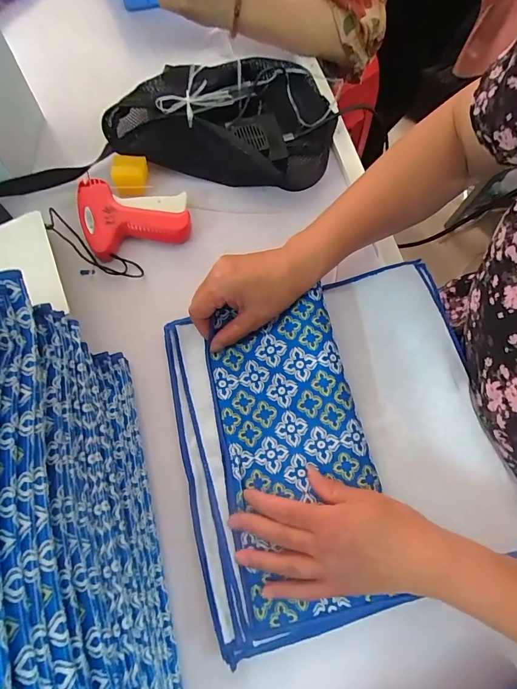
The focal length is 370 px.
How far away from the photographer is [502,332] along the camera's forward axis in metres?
0.243

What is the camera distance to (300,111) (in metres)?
0.488

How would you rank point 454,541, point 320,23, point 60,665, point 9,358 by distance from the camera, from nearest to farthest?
point 60,665, point 9,358, point 454,541, point 320,23

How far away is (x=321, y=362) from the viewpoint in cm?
35.8

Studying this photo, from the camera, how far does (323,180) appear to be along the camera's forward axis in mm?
459

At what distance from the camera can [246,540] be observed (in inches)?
12.91

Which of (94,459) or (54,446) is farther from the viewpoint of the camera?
(94,459)

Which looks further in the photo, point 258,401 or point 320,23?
point 320,23

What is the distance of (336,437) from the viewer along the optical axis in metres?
0.342

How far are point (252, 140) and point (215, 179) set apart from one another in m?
0.064

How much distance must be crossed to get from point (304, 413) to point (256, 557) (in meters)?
0.128

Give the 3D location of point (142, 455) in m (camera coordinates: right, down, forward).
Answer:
(-0.106, 0.102, 0.343)

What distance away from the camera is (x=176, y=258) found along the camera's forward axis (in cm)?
43.6

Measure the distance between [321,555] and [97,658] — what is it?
0.545 ft

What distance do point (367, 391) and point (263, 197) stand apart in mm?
263

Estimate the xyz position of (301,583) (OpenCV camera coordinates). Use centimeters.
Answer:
(3.6, 19.7, 30.7)

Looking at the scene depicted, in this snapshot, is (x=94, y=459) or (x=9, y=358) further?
(x=94, y=459)

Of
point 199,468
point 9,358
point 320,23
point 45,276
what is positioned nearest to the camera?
point 9,358

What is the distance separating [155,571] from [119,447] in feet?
0.344

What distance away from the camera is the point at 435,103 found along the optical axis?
4.672ft

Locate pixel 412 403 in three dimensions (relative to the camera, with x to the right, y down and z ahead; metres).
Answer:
(0.155, 0.059, 0.376)

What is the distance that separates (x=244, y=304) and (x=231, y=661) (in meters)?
0.291

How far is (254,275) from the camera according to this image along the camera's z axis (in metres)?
0.341
